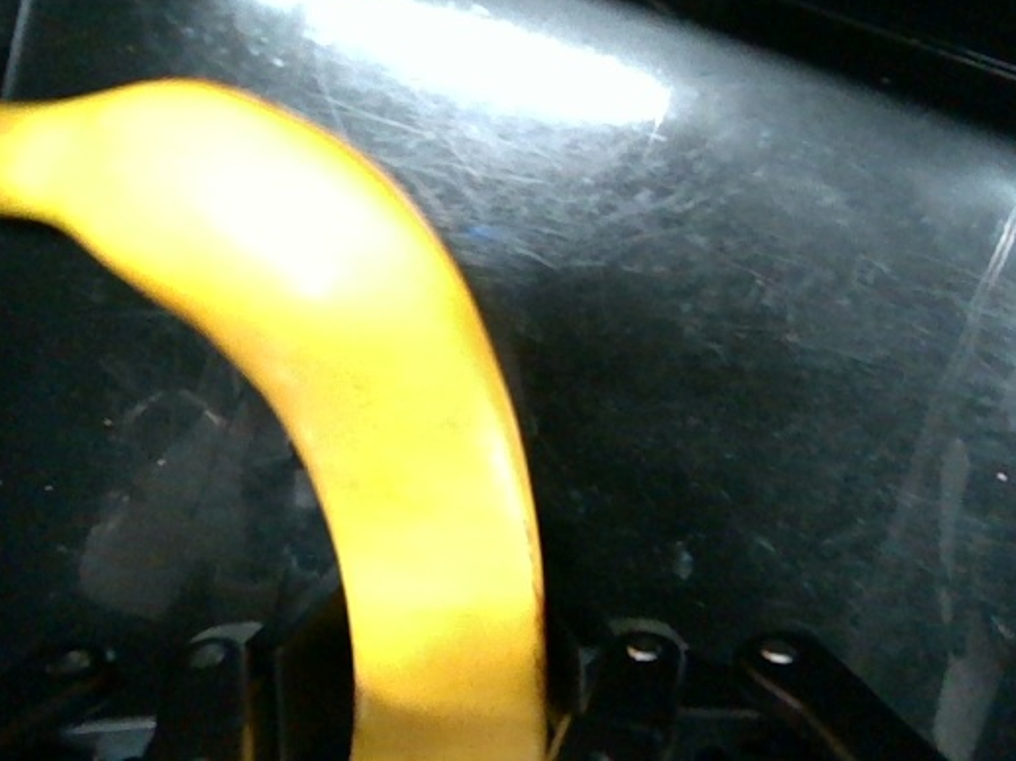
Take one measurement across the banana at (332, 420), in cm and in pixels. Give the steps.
True size ≈ 12.1 cm
Edges: (69, 100), (544, 677)
Size in pixels = √((544 - 69)² + (677 - 100)²) = 747 px
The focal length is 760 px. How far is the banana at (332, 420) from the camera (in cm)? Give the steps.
Distance from the camera = focal length × true size / size in pixels = 760 × 12.1 / 747 = 12.3 cm
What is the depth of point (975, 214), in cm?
14.1
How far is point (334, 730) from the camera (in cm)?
13.2
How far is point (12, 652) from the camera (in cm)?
15.6
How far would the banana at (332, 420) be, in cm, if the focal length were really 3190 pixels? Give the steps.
Distance from the camera = focal length × true size / size in pixels = 3190 × 12.1 / 747 = 51.7 cm
